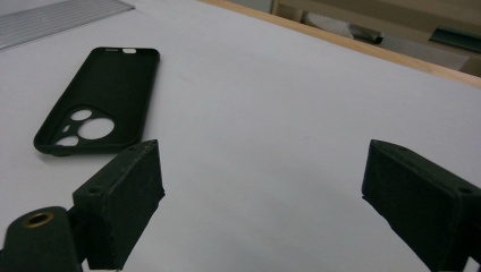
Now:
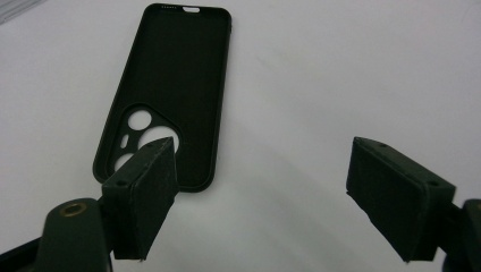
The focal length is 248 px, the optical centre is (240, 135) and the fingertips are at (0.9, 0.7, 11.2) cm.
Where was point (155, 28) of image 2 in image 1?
[99, 61]
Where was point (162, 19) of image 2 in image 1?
[106, 56]
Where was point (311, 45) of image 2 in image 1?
[221, 68]
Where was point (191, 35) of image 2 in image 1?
[128, 65]
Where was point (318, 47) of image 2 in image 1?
[226, 69]
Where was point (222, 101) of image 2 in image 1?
[152, 100]
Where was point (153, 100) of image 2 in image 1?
[94, 101]
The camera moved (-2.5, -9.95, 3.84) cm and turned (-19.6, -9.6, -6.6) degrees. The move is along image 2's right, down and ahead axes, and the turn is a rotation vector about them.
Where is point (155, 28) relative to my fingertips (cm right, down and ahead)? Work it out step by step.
In image 1: (99, 61)
Lens distortion: small
Without the rotation = (99, 61) rotated by (19.6, 9.6, 6.6) degrees = (145, -51)
Parallax in y = -51 - 28 = -79 px
Pixels from centre = -51 - 135 = -186 px
Depth = (focal length × move down - pixels from centre × move ahead) / parallax = (248 × (-9.95) - (-186) × 3.84) / (-79) = (-2467.6 - (-714.24)) / (-79) = -1753.36 / (-79) = 22.2 cm
Right of the camera = (x - centre x) × depth / focal length = (155 - 240) × 22.2 / 248 = -7.6 cm
Down from the camera = (y - centre y) × depth / focal length = (28 - 135) × 22.2 / 248 = -9.6 cm
From the fingertips = (right, down, depth) - fingertips = (-7.6, -9.6, 22.2) - (0.9, 0.7, 11.2) = (-8.5, -10.3, 11.0) cm
Between the fingers? no
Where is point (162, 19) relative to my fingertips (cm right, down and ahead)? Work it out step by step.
In image 1: (106, 56)
Lens distortion: small
Without the rotation = (106, 56) rotated by (19.6, 9.6, 6.6) degrees = (152, -58)
Parallax in y = -58 - 19 = -77 px
Pixels from centre = -58 - 135 = -193 px
Depth = (focal length × move down - pixels from centre × move ahead) / parallax = (248 × (-9.95) - (-193) × 3.84) / (-77) = (-2467.6 - (-741.12)) / (-77) = -1726.48 / (-77) = 22.4 cm
Right of the camera = (x - centre x) × depth / focal length = (162 - 240) × 22.4 / 248 = -7.0 cm
Down from the camera = (y - centre y) × depth / focal length = (19 - 135) × 22.4 / 248 = -10.5 cm
From the fingertips = (right, down, depth) - fingertips = (-7.0, -10.5, 22.4) - (0.9, 0.7, 11.2) = (-7.9, -11.2, 11.2) cm
Between the fingers? no
